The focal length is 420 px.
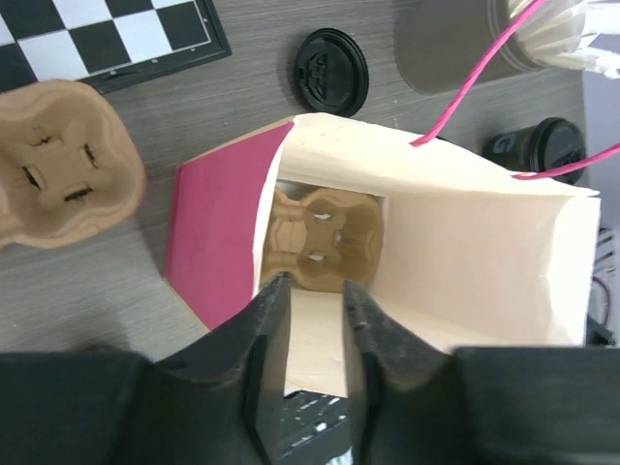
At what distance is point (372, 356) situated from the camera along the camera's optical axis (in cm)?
7.9

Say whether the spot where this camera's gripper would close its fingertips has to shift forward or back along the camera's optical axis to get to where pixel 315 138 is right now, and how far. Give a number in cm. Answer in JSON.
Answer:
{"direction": "forward", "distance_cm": 4.6}

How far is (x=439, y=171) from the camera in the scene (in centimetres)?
25.9

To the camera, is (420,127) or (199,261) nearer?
(199,261)

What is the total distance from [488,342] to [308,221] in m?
0.224

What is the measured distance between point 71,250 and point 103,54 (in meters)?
0.167

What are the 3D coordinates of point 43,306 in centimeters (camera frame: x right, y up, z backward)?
(-22.9, -6.4, -36.2)

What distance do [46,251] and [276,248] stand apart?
197 mm

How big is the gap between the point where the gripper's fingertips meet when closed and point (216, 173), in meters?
0.119

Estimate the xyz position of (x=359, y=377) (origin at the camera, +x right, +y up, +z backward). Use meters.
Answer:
(0.011, -0.031, -0.090)

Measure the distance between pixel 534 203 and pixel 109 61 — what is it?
0.347 meters

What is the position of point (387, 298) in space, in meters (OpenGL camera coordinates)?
(0.079, -0.068, -0.426)

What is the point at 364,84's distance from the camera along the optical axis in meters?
0.462

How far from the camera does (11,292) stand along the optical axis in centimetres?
35.1

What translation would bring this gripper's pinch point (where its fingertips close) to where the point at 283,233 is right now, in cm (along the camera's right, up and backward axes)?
(-2.7, 1.7, -25.7)

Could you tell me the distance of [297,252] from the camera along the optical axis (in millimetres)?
427

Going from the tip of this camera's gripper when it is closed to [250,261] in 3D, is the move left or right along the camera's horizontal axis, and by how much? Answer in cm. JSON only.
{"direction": "left", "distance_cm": 2.6}

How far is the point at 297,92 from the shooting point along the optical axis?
17.34 inches

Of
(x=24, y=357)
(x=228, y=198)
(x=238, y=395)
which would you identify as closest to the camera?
(x=24, y=357)

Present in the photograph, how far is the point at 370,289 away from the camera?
0.453 meters

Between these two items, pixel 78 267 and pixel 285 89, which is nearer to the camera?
pixel 78 267

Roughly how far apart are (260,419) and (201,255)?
0.188m

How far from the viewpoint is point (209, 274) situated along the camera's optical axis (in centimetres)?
23.9

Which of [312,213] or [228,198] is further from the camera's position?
[312,213]

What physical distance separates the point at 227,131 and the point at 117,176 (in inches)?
4.95

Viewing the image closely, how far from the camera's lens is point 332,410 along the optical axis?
0.505 meters

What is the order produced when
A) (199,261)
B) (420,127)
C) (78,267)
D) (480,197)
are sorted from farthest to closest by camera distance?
(420,127)
(78,267)
(480,197)
(199,261)
